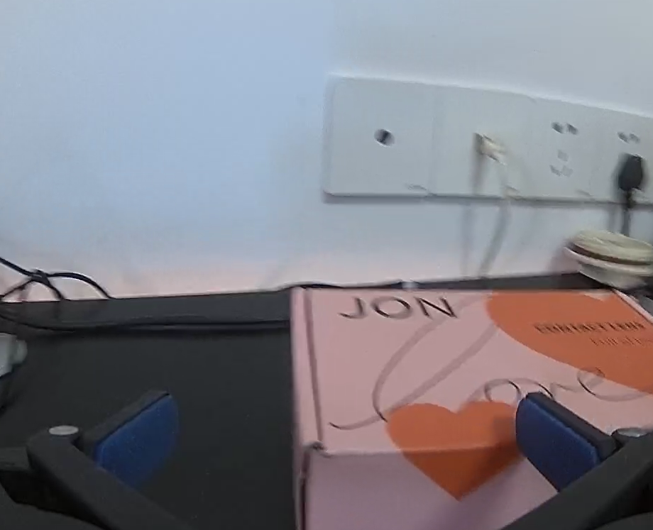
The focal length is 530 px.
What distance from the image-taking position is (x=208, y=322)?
328 mm

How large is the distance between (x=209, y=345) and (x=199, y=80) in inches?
7.22

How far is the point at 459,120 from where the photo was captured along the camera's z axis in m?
0.400

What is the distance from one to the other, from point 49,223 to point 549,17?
43.9 centimetres

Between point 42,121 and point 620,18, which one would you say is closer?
point 42,121

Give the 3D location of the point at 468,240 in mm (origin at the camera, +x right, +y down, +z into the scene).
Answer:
(119, -21, 437)

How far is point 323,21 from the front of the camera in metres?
0.358

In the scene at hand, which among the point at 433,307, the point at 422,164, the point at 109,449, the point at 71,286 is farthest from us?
the point at 422,164

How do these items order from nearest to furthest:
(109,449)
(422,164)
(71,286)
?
(109,449), (71,286), (422,164)

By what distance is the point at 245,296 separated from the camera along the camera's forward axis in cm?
37.6

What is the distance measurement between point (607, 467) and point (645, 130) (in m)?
0.486

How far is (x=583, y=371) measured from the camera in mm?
173

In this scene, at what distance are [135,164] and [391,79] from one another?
19.8 cm

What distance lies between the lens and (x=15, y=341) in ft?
0.942

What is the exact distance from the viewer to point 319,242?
40.9 centimetres

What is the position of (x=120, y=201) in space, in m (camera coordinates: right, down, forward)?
(-0.150, -0.046, 0.364)

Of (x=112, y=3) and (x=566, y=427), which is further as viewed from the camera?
(x=112, y=3)

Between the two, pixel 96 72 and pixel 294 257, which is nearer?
pixel 96 72

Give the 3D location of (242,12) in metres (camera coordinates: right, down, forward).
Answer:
(-0.061, -0.179, 0.344)

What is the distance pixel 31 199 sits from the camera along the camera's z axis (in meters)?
0.346

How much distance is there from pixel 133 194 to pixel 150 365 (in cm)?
13.9

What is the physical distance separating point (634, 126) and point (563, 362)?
377 millimetres

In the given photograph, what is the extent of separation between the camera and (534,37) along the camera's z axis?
39.7 cm
